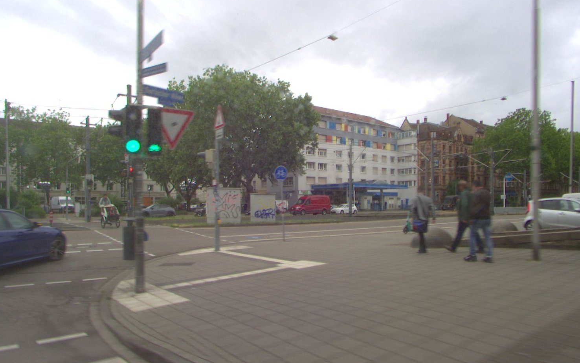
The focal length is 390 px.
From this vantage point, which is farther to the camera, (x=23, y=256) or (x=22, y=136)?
(x=22, y=136)

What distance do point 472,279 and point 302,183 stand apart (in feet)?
229

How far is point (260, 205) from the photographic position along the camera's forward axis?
954 inches

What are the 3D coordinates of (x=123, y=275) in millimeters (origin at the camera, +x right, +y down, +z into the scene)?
(-3801, 2054, 8506)

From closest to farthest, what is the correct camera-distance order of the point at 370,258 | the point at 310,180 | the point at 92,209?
the point at 370,258 < the point at 92,209 < the point at 310,180

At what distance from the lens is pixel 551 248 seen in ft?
33.6

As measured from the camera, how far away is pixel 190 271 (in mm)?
8774

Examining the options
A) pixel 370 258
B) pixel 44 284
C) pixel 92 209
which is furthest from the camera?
pixel 92 209

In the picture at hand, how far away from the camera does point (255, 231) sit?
20.3 metres

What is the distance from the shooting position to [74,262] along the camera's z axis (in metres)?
9.83

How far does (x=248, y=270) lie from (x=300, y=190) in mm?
67512

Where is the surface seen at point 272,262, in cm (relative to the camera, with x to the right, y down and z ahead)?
(-45, 197, 960)

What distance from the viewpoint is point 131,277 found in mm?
8114

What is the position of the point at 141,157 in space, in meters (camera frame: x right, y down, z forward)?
(-2.61, -0.40, 6.67)

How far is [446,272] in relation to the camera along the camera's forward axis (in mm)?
7561

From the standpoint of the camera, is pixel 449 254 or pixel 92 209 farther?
pixel 92 209

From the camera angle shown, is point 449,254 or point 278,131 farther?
point 278,131

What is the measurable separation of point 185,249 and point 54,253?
13.4ft

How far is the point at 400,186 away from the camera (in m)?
77.7

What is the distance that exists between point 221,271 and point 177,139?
3.10 metres

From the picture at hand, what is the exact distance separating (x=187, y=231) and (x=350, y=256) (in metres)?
11.2

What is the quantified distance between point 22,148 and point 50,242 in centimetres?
7250

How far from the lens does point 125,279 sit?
7.97 meters
